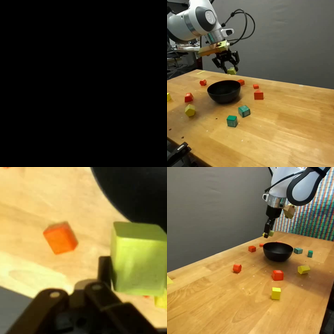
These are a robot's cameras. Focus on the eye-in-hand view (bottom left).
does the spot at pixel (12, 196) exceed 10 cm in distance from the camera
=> yes
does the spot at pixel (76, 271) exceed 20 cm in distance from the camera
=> yes
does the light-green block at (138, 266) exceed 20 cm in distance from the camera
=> no
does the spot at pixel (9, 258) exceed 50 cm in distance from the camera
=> no
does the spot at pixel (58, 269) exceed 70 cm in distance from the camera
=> no
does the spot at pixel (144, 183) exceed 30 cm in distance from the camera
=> no
